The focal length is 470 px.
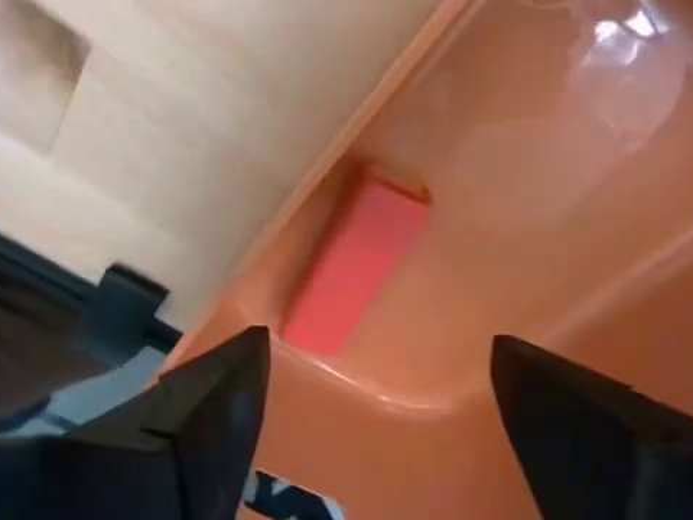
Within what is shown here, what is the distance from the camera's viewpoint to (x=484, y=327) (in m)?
0.186

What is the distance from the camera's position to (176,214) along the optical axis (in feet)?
0.551

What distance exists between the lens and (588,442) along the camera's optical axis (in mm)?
72

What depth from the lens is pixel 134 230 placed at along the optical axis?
0.570ft

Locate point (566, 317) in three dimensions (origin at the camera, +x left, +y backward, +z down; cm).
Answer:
(-8.3, -17.8, 2.2)

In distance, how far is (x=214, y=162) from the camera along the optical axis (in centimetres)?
15.5

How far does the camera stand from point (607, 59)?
0.419ft

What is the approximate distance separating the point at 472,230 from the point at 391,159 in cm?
3.8

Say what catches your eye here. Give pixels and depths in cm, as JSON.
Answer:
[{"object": "red block", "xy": [351, 272], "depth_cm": 15.9}]

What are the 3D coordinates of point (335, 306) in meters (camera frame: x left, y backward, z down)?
(0.004, -0.169, 0.017)

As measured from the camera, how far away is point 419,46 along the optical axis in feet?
0.278

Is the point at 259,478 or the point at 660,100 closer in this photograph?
the point at 660,100

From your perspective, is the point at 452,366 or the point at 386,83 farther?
the point at 452,366

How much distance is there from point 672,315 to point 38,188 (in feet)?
0.737

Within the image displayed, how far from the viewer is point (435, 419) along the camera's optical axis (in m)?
0.209

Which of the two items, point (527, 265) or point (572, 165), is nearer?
point (572, 165)

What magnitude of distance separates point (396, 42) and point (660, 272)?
11.9cm

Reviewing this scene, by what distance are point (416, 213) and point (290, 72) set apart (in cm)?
5.6
